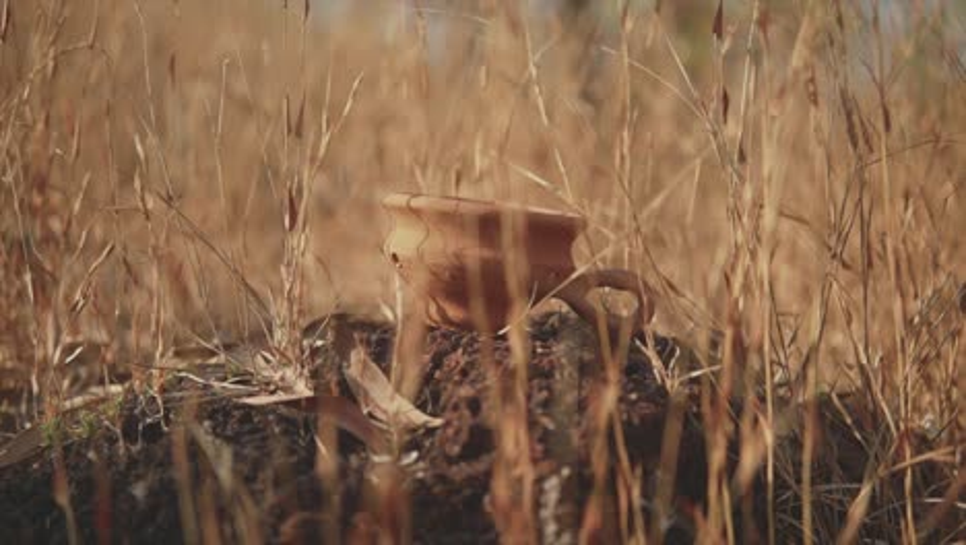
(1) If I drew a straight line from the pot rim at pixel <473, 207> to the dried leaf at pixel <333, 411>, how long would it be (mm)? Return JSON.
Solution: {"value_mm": 110}
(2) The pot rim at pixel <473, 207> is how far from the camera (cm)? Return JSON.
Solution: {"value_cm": 74}
